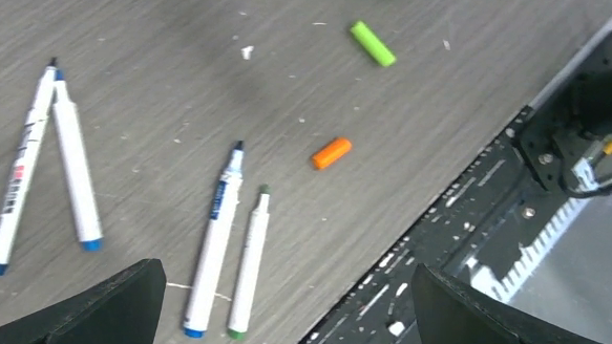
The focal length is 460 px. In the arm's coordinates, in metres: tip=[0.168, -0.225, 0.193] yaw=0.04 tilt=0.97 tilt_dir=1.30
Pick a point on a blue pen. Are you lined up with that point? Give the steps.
Blue pen: pixel (213, 240)
Going straight down, the gripper lands at: (184, 252)
Error right in the image: about 0.018 m
Error up in the image: about 0.008 m
Image right, in the arm's axes = (cos(yaw), sin(yaw)) = (cos(0.04), sin(0.04)) = (0.999, 0.040)
Image up, in the arm's axes = (-sin(yaw), cos(yaw)) = (-0.040, 0.999)
Move = error right * image right + error up * image up = 0.018 * (0.999, 0.040) + 0.008 * (-0.040, 0.999) = (0.018, 0.009) m
New position = tip + move = (0.168, -0.225) + (0.018, 0.009) = (0.186, -0.216) m
Distance to move = sqrt(0.018^2 + 0.009^2) = 0.02012 m
Lined up (within 0.02 m)? 0.02012 >= 0.02, so no
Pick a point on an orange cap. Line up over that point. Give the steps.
Orange cap: pixel (332, 153)
Going straight down, the gripper lands at: (184, 252)
Error right in the image: about 0.108 m
Error up in the image: about 0.073 m
Image right, in the arm's axes = (cos(yaw), sin(yaw)) = (cos(0.04), sin(0.04)) = (0.999, 0.040)
Image up, in the arm's axes = (-sin(yaw), cos(yaw)) = (-0.040, 0.999)
Move = error right * image right + error up * image up = 0.108 * (0.999, 0.040) + 0.073 * (-0.040, 0.999) = (0.105, 0.077) m
New position = tip + move = (0.168, -0.225) + (0.105, 0.077) = (0.273, -0.148) m
Distance to move = sqrt(0.105^2 + 0.077^2) = 0.130 m
Lined up already (within 0.02 m)? 0.130 >= 0.02, so no
